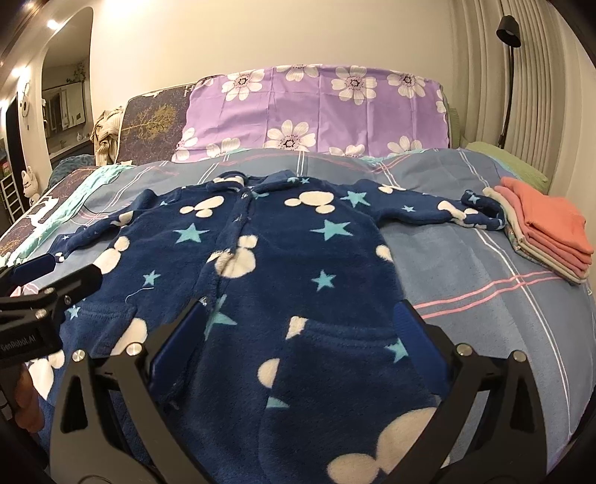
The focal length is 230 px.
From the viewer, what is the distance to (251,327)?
18.8cm

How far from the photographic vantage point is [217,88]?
1.023 metres

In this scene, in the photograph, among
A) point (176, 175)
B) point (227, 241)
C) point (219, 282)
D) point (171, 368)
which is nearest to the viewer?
point (171, 368)

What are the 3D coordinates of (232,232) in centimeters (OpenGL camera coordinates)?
(-8.9, 0.5, -30.3)

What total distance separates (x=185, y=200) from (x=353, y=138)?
0.865 meters

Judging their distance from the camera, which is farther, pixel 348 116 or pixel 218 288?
pixel 348 116

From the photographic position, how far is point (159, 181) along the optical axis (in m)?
0.700

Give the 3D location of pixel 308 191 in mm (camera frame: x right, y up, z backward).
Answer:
(21, 86, -429)

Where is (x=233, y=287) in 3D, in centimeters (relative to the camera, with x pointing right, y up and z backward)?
(-6.6, -5.2, -22.5)

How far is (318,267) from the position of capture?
0.250 m

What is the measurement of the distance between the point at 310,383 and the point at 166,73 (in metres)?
1.663

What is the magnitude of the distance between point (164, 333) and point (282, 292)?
0.515 feet

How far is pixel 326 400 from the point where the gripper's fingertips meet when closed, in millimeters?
80

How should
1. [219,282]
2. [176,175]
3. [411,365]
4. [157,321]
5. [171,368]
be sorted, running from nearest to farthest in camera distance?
[171,368] < [411,365] < [157,321] < [219,282] < [176,175]

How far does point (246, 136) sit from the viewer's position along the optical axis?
102.4 cm

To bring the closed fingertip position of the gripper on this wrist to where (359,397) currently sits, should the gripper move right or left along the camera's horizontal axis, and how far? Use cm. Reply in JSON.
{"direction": "right", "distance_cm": 4.3}

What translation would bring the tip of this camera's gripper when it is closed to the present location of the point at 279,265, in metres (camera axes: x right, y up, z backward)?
(-0.022, 0.004, -0.127)

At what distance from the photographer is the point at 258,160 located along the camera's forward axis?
0.723m

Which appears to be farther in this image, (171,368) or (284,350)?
(284,350)

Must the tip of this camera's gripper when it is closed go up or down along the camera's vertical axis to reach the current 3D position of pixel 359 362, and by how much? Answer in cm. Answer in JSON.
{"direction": "down", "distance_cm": 6.1}

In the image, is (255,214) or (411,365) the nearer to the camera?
(411,365)

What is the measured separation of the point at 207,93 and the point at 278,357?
1.333 meters

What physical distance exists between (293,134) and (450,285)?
0.990 meters

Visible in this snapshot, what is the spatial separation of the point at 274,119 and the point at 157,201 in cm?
78.9

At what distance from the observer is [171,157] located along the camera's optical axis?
1017 millimetres

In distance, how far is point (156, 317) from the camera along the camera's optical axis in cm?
18.7

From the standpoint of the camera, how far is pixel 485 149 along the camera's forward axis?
0.790 meters
